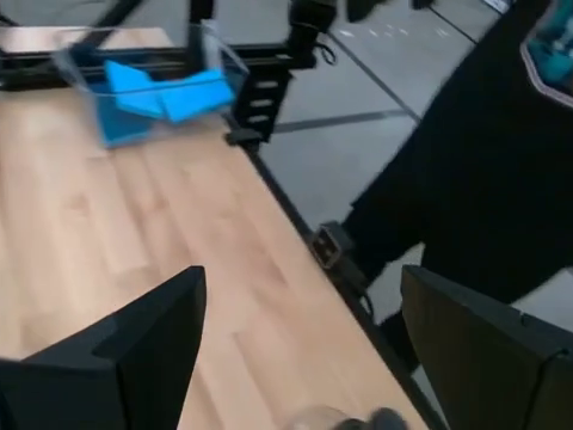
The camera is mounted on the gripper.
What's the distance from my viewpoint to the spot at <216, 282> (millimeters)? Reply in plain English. The spot at <216, 282> lies at roughly 455 mm from the camera.
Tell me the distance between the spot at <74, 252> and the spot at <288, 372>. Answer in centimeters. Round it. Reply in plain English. The Euclidean distance from the spot at <74, 252> to the spot at <288, 372> measures 27 cm.
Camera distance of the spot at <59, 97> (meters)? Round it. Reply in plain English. The distance from the camera to the spot at <59, 97> is 0.58 m.
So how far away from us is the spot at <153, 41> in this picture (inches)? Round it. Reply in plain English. From where the picture was taken, the spot at <153, 41> is about 29 in away.
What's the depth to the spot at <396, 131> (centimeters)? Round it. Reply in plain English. The depth of the spot at <396, 131> is 234 cm.
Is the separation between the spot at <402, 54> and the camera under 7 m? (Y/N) Y
